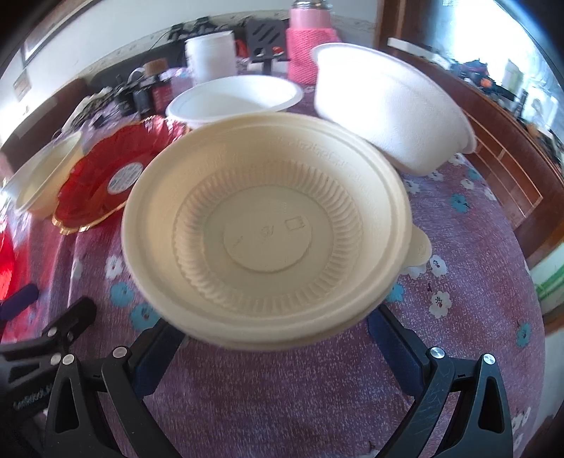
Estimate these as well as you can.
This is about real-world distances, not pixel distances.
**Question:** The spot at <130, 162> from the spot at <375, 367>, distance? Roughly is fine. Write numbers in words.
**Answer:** eleven inches

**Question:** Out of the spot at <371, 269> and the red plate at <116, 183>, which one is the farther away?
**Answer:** the red plate at <116, 183>

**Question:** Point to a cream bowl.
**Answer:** <268, 233>

